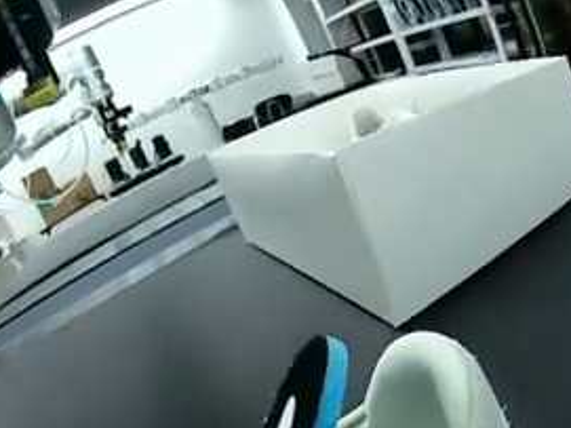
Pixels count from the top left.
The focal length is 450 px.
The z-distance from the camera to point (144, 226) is 122.0 centimetres.
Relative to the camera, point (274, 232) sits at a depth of 49.9 centimetres.
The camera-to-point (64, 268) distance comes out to 117.9 centimetres.
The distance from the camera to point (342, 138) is 68.6 centimetres.
